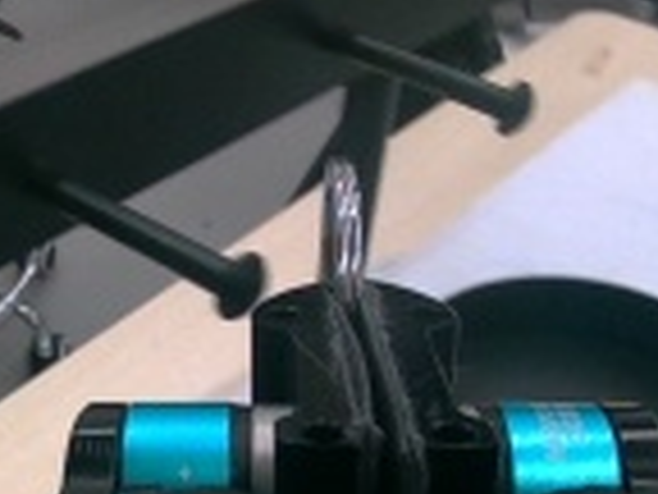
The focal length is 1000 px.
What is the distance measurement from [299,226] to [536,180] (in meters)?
0.119

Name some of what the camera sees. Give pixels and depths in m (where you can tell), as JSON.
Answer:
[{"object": "small metal ring", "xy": [344, 226]}, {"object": "black rack", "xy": [249, 84], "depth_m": 0.166}]

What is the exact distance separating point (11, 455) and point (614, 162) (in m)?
0.331

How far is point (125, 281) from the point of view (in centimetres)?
138.9

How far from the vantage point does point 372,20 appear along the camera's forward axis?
0.184 m

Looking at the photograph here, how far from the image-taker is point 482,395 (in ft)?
1.219

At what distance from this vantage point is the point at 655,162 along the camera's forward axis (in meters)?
0.522

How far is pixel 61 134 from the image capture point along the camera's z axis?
14.0 centimetres

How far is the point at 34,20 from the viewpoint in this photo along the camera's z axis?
2.043 m

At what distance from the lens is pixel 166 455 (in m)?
0.088

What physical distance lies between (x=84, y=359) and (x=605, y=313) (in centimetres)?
20.4

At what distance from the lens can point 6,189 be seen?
0.136 meters

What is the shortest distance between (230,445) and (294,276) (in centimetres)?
35.5

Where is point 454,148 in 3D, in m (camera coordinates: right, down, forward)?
(0.064, -0.050, 0.535)

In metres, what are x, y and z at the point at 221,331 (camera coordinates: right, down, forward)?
(-0.045, 0.036, 0.411)
